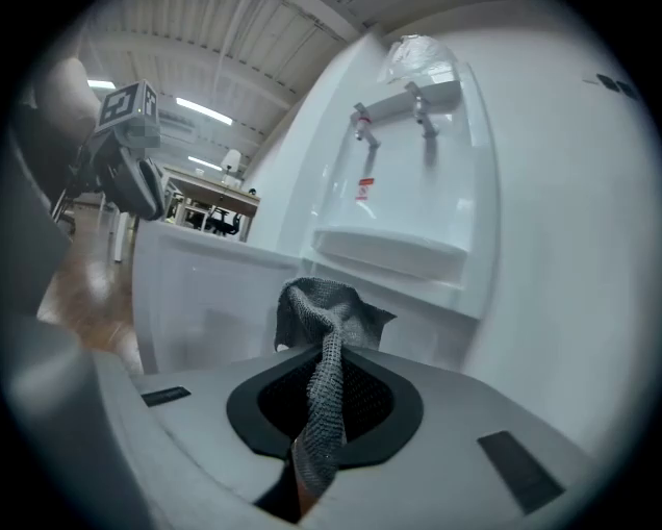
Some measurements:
Range to pixel x=454, y=215? [cm] -> 15.2 cm
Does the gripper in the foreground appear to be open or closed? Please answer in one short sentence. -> The gripper appears to be closed on the grey fabric.
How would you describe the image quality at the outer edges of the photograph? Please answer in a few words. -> Dark, with heavy fisheye vignetting.
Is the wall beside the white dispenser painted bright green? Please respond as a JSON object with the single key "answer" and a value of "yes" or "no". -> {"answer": "no"}
Pixel x=444, y=220 from the dispenser at x=414, y=186, distance? [cm] -> 7.1 cm
Where along the depth axis is the dispenser at x=414, y=186, counting from the camera? [cm] -> 19.6 cm
